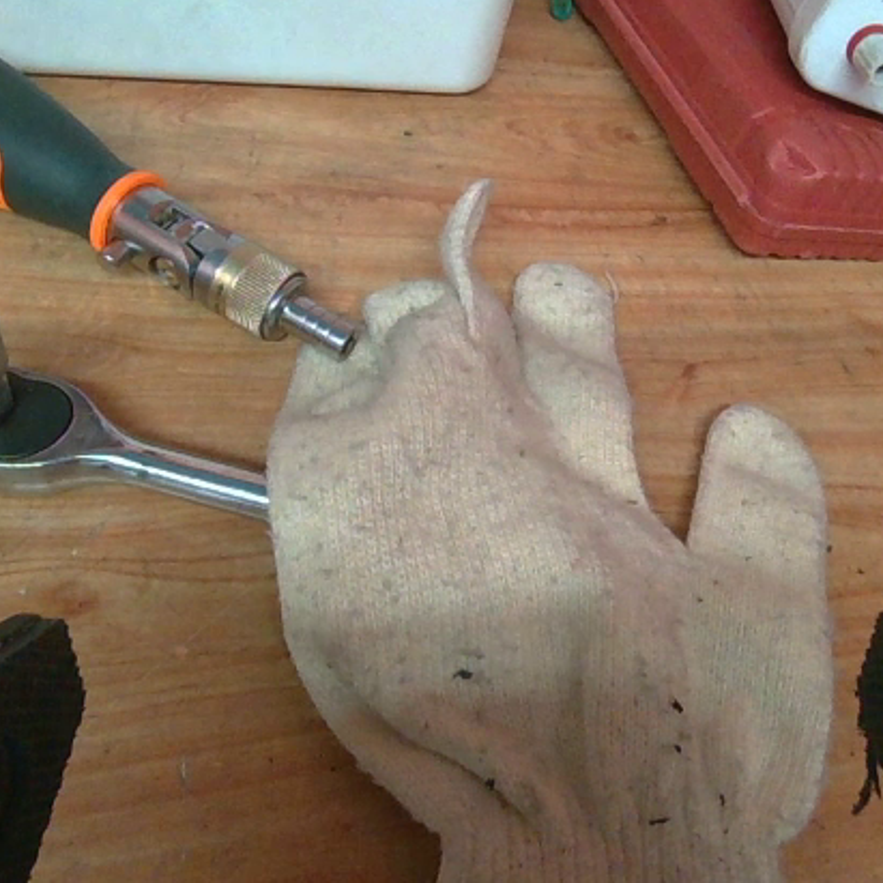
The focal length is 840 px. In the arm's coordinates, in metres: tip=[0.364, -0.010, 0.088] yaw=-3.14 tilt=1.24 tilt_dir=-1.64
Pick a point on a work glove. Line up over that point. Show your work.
Work glove: at (589, 695)
Going straight down, the gripper lands at: (392, 835)
Offset right in the picture ~ 0.034 m
Offset up in the picture ~ 0.022 m
Picture right, in the arm's axes = (cos(yaw), sin(yaw)) = (cos(-3.14), sin(-3.14)) = (-1.000, -0.002)
Picture up, in the arm's axes = (-sin(yaw), cos(yaw)) = (0.002, -1.000)
Move = offset right * picture right + offset up * picture up = 0.034 * (-1.000, -0.002) + 0.022 * (0.002, -1.000) = (-0.034, -0.022) m
Target = tip + move = (0.364, -0.010) + (-0.034, -0.022) = (0.330, -0.032) m
Length of the move = sqrt((-0.034)**2 + (-0.022)**2) = 0.040 m
Already lined up (within 0.02 m)? 0.040 >= 0.02, so no
